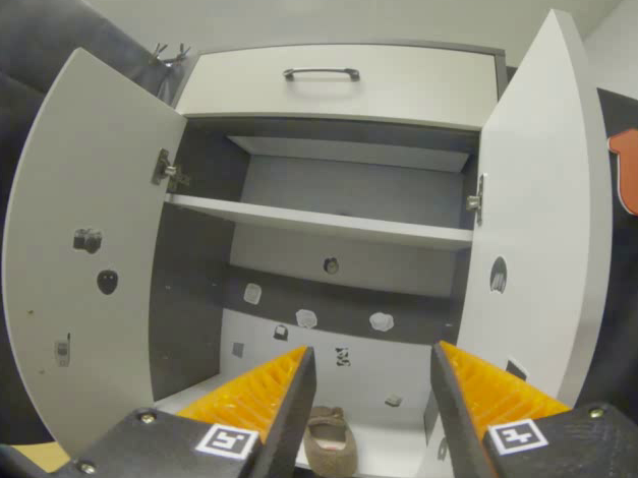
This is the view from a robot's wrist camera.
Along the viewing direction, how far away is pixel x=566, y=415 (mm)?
About 59 mm
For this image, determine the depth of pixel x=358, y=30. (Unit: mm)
About 1917 mm
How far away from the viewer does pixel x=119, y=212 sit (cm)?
About 40.7 cm
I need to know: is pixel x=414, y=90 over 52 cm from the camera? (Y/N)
N
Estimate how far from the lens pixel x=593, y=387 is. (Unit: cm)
About 52.1 cm
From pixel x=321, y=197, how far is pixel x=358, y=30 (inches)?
About 79.9 in
